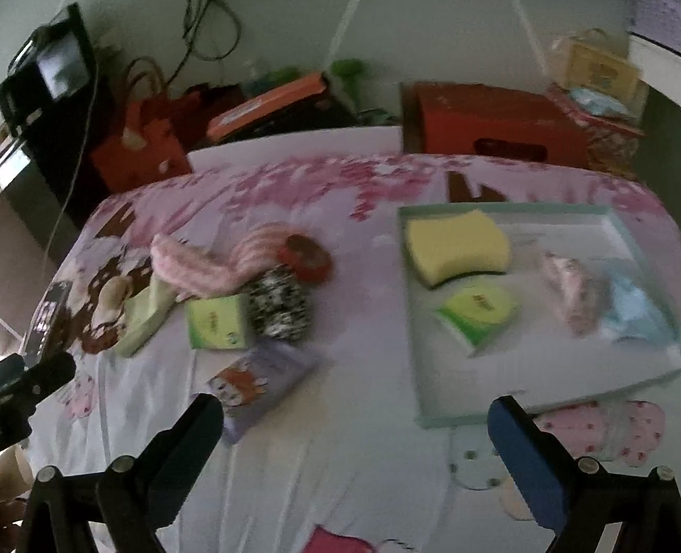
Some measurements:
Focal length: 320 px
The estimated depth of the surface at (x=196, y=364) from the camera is 10.9 in.
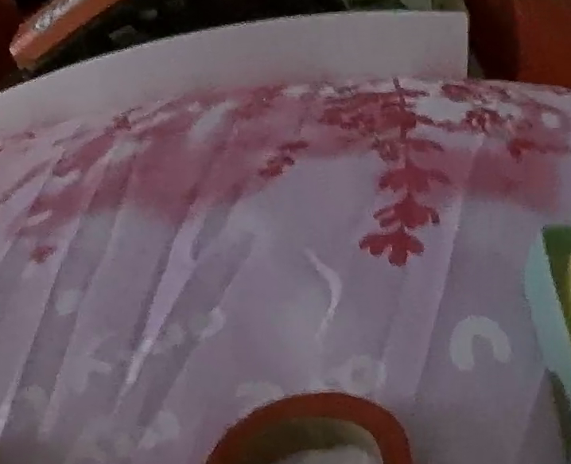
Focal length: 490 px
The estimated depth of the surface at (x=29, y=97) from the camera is 14.5 in.
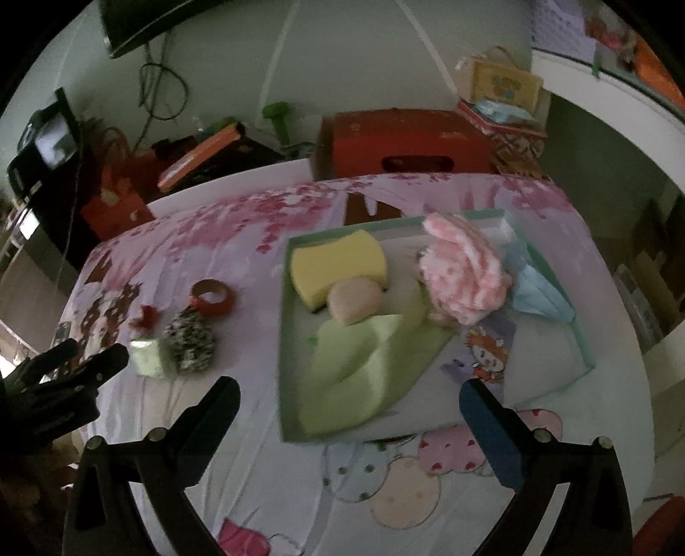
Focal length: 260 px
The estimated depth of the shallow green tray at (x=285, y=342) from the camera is 9.4 in.
